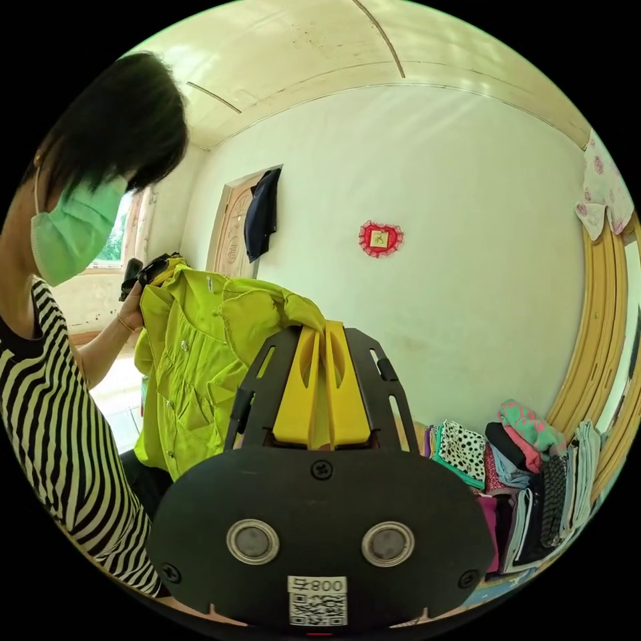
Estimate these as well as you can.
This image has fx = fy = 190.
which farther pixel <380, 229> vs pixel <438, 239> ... Pixel <380, 229>
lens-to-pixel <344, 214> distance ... 94.4cm
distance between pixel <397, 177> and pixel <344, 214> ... 37.2cm
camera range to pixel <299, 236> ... 108.9cm
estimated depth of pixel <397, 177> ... 78.8cm
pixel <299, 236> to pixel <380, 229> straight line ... 49.8cm
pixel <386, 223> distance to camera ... 84.5cm
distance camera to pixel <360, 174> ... 87.8cm
